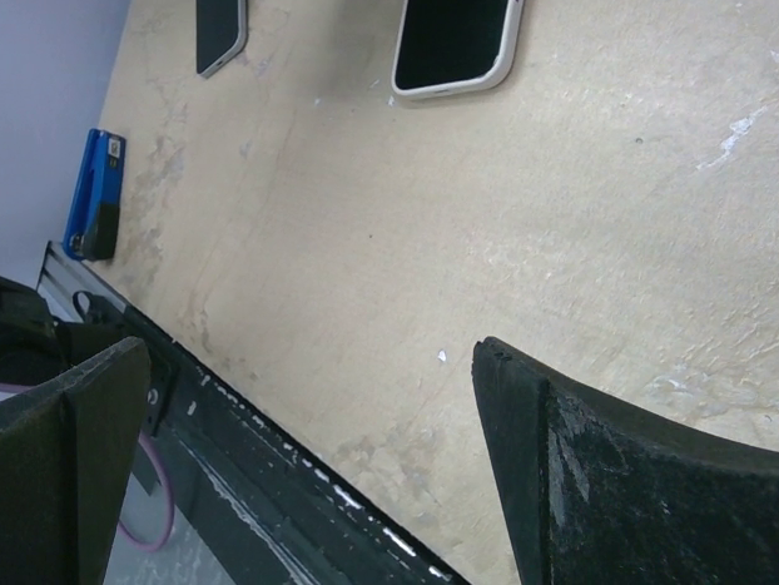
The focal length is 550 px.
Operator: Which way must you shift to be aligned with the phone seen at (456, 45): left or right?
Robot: Right, I think.
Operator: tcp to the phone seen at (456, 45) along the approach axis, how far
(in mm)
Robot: Something like 212 millimeters.
